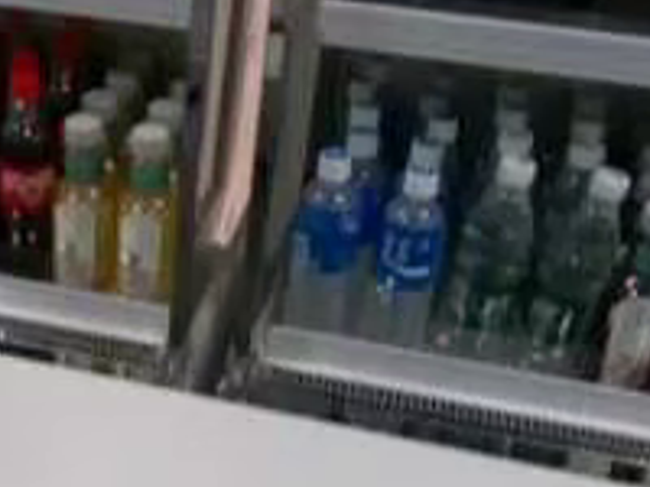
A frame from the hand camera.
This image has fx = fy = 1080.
What depth does the camera see point (x=69, y=160) at? Report lengths in inches. Answer in JSON. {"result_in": 42.9}
What depth does the camera see point (x=394, y=362) at? Report lengths in inches. Answer in JSON. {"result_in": 43.3}
What depth does the camera see point (x=375, y=99) at? Report lengths in inches. Answer in JSON. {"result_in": 48.0}
What depth does the camera see point (x=193, y=258) at? Report lengths in inches. Answer in JSON. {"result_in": 41.1}
